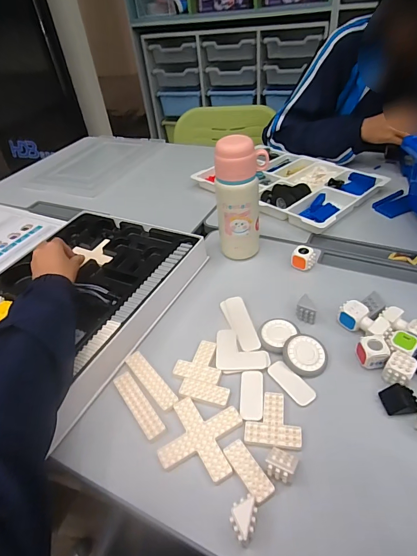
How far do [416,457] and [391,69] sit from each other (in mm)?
816

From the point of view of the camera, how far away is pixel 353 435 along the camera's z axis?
0.401m

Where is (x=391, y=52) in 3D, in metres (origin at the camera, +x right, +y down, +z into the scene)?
(0.414, -0.510, 0.798)

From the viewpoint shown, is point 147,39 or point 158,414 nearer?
point 158,414

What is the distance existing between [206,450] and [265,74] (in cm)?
222.5

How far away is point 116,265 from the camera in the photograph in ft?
2.026

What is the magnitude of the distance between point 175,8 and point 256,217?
2.121 m

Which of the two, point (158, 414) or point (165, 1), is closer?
point (158, 414)

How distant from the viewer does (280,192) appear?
30.85 inches

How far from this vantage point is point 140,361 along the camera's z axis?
0.498m

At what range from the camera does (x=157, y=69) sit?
7.438ft

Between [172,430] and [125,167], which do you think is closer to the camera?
[172,430]

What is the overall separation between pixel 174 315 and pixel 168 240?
15.9 centimetres

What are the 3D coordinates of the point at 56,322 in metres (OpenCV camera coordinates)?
(-0.182, 0.053, 0.422)

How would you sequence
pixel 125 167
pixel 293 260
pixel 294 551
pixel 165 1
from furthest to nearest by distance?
pixel 165 1, pixel 125 167, pixel 293 260, pixel 294 551

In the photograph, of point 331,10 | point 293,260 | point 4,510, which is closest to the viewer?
point 4,510

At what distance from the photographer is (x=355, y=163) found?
3.129ft

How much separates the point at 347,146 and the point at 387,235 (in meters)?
0.320

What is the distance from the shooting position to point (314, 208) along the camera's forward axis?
74.5 cm

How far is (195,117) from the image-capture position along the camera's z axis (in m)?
1.297

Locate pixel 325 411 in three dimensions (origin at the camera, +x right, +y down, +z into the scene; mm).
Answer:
(140, 159, 422)

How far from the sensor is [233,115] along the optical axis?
49.52 inches

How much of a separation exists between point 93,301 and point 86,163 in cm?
69.9
